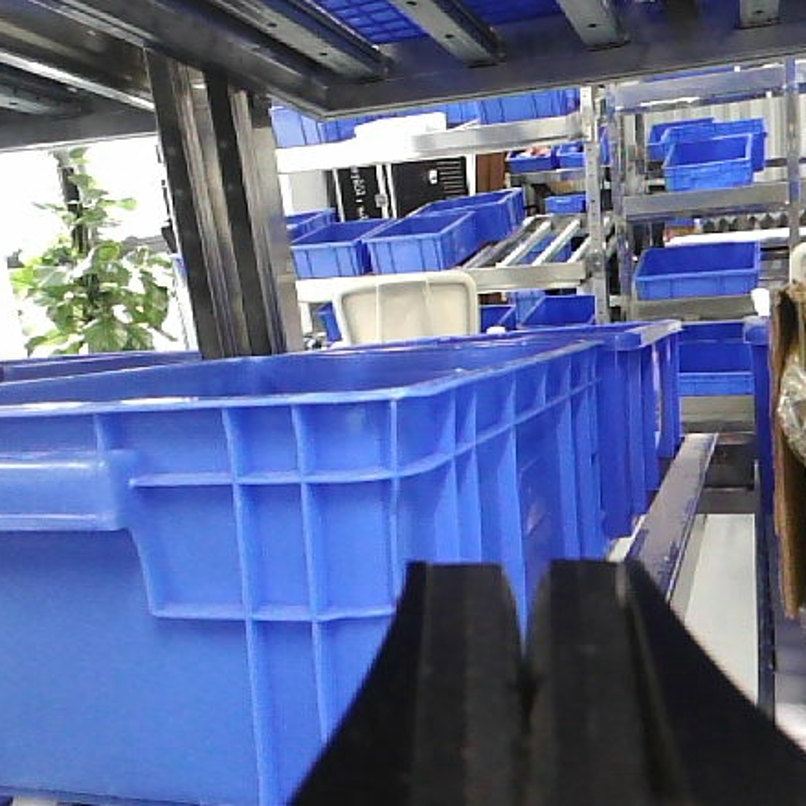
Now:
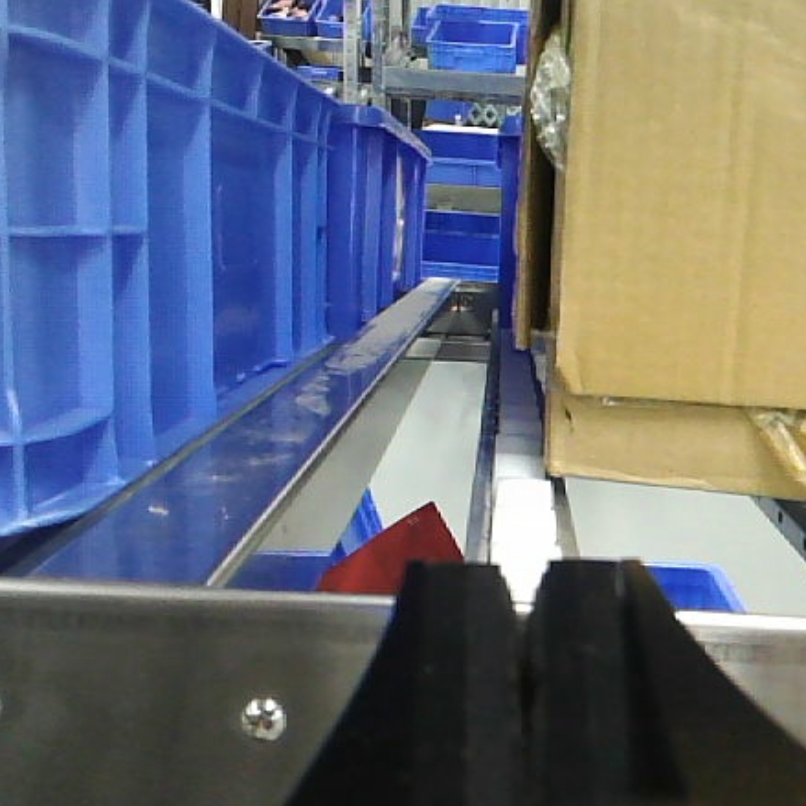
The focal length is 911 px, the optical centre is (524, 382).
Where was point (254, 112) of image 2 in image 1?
[542, 404]
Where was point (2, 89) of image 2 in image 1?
[395, 513]
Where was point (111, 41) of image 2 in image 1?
[455, 436]
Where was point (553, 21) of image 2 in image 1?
[792, 337]
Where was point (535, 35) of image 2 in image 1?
[776, 349]
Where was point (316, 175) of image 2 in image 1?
[588, 409]
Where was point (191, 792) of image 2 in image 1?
out of view
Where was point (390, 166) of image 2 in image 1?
[646, 364]
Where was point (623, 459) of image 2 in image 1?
out of view
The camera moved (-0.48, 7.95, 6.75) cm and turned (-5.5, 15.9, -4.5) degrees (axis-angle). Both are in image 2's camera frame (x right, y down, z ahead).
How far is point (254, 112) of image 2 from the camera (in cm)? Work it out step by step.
Match in image 1: (542, 404)
Lens distortion: small
Without the rotation = (542, 404) rotated by (5.5, -15.9, 4.5) degrees = (285, 306)
Disparity in y = 306 − 112 = 194 px
Pixels from centre = 306 − 382 = -76 px
Depth = (focal length × move down − pixels from centre × move ahead) / disparity = (911 × 7.95 − (-76) × 6.75) / 194 = (7242.45 − (-513)) / 194 = 7755.45 / 194 = 40.0 cm
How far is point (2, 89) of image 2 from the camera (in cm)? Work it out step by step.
Match in image 1: (395, 513)
Lens distortion: small
Without the rotation = (395, 513) rotated by (5.5, -15.9, 4.5) degrees = (114, 410)
Disparity in y = 410 − 89 = 321 px
Pixels from centre = 410 − 382 = 28 px
Depth = (focal length × move down − pixels from centre × move ahead) / disparity = (911 × 7.95 − 28 × 6.75) / 321 = (7242.45 − 189) / 321 = 7053.45 / 321 = 22.0 cm
